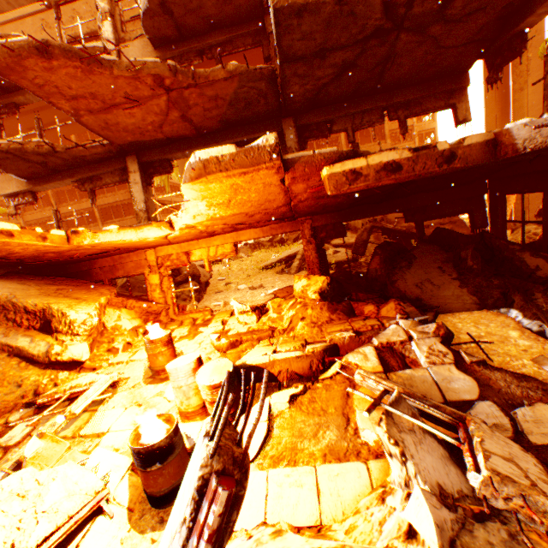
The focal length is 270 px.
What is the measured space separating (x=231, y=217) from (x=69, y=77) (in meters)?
4.01

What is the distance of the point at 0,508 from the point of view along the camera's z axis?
2449 mm

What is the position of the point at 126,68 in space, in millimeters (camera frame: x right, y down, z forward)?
(-2971, -4125, 5512)

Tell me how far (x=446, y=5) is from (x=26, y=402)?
11.5m

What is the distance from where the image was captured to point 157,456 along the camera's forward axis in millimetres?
2998

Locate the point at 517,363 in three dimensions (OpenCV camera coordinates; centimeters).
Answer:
(345, 127, 388)

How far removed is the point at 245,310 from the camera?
6.79 m

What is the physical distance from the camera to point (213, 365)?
13.3 feet

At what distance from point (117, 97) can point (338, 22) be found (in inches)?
190

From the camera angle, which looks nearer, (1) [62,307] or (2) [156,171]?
(1) [62,307]

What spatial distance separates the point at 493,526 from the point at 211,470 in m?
2.40

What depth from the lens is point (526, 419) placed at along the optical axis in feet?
10.0

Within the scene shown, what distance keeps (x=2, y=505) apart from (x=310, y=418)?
3.16m

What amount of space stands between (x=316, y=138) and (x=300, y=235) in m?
12.1

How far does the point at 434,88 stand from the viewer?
7.56m

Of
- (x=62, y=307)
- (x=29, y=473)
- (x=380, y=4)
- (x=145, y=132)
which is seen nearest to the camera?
(x=29, y=473)

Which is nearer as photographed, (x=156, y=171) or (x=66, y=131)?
(x=156, y=171)

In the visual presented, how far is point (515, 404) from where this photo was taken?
3.29 metres

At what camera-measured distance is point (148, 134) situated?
25.4 feet

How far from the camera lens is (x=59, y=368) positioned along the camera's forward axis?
6363 mm

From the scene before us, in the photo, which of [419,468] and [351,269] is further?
[351,269]

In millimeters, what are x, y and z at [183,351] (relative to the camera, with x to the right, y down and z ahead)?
(-2135, 1832, 6477)

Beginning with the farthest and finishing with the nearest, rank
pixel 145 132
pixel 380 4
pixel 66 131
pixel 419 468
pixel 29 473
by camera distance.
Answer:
pixel 66 131 → pixel 145 132 → pixel 380 4 → pixel 29 473 → pixel 419 468
